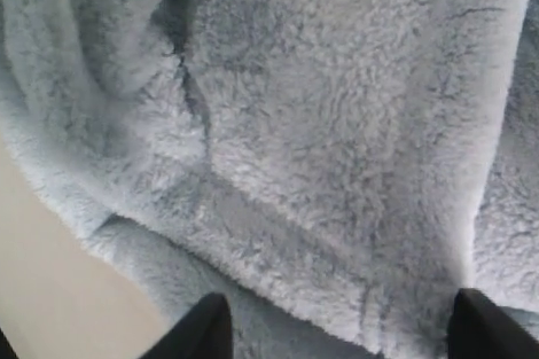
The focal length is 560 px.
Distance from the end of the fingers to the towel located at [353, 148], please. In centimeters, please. I'd put it at 4.0cm.
